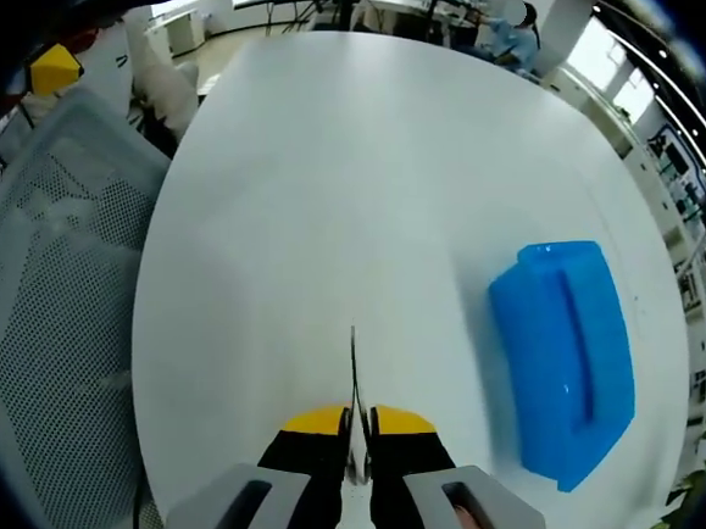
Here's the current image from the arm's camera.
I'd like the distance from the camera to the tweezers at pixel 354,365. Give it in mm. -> 143
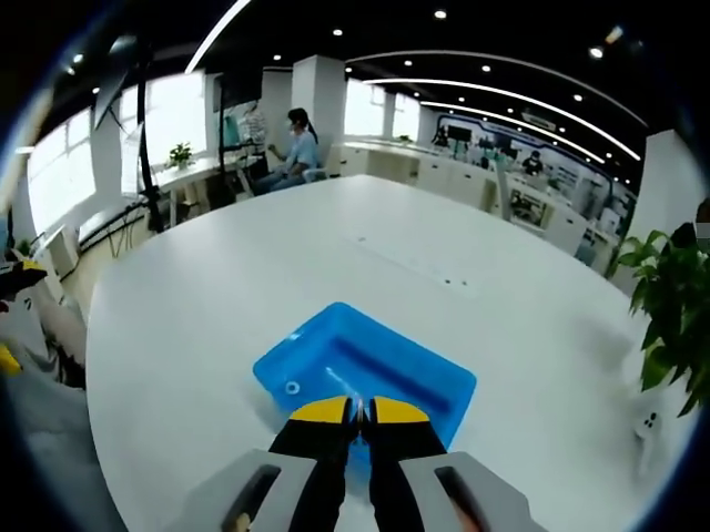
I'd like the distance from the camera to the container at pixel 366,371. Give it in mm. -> 242
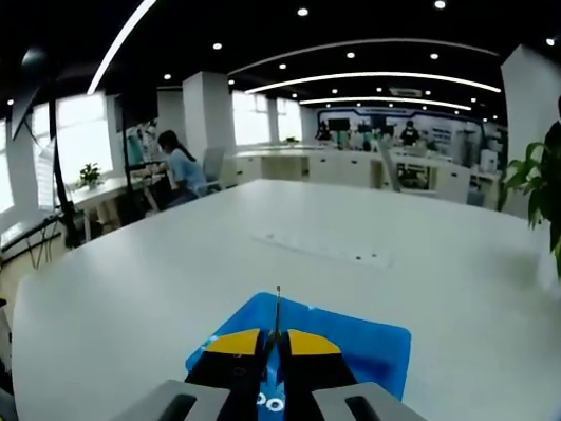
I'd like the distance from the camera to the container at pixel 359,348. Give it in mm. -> 184
